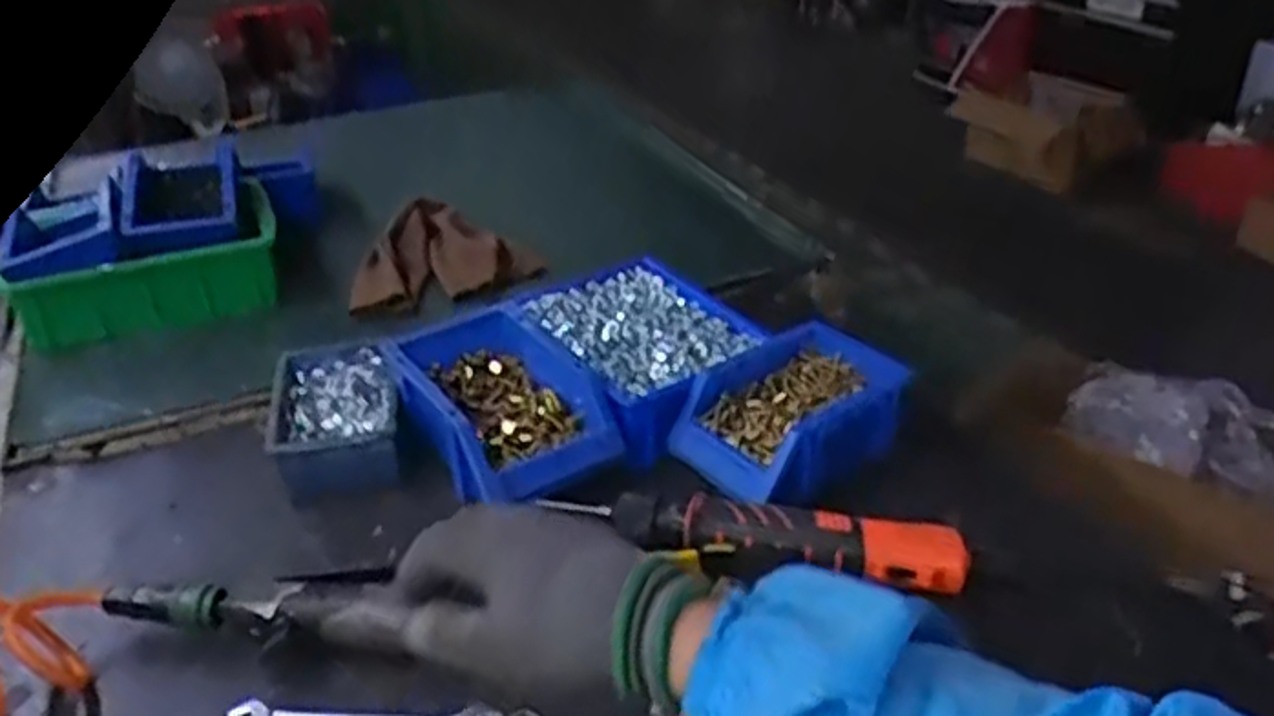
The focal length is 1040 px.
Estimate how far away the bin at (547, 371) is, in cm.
79.3
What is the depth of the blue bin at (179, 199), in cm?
102.4
